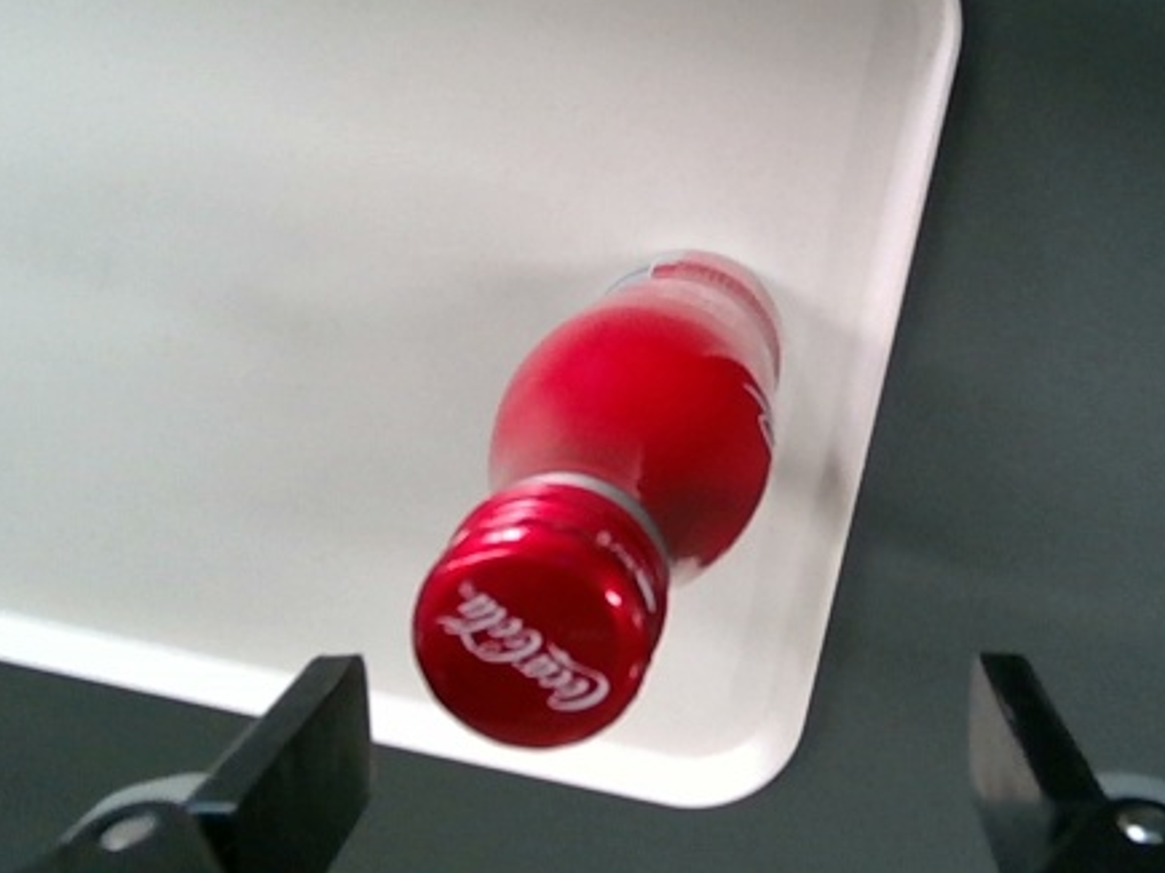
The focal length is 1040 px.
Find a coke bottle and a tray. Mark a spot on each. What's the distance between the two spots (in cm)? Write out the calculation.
Coke bottle: at (641, 429), depth ≈ 16.6 cm
Tray: at (261, 186), depth ≈ 30.2 cm
Difference across the image ≈ 13.5 cm
Depth difference = 30.2 - 16.6 = 13.6 cm
Straight-line distance = √(difference across the image² + depth difference²) = √(13.5² + 13.6²) = 19.2 cm
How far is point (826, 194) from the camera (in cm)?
29.6
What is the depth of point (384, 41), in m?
0.294
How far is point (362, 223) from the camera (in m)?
0.302
